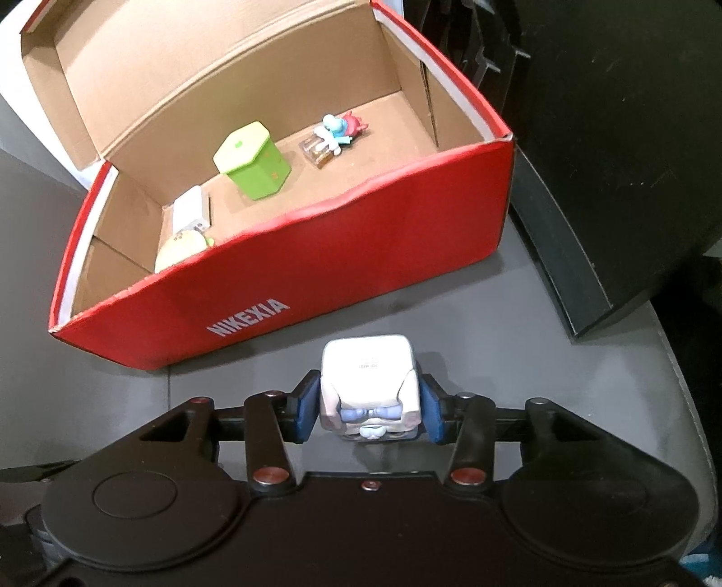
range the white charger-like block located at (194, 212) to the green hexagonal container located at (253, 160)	0.086 metres
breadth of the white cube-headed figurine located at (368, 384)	0.037 metres
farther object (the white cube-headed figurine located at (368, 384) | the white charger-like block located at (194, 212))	The white charger-like block
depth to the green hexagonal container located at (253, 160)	0.234 metres
